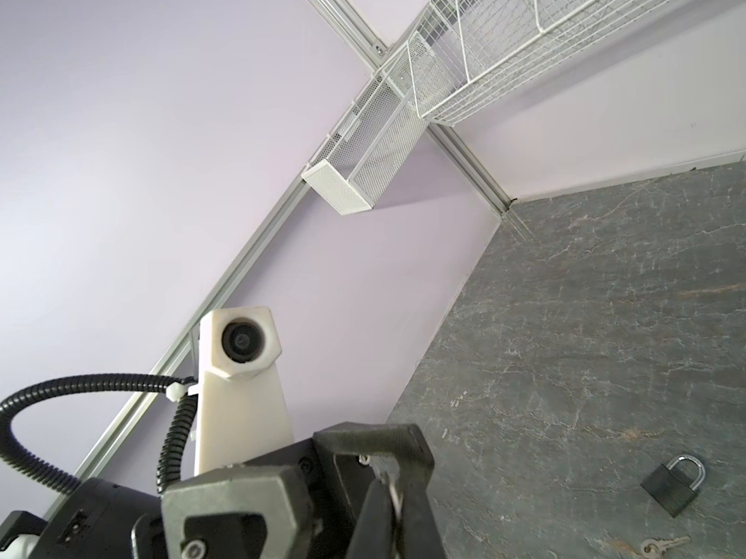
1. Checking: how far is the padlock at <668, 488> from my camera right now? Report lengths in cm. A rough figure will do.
33 cm
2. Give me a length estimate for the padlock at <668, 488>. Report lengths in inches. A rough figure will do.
2 in
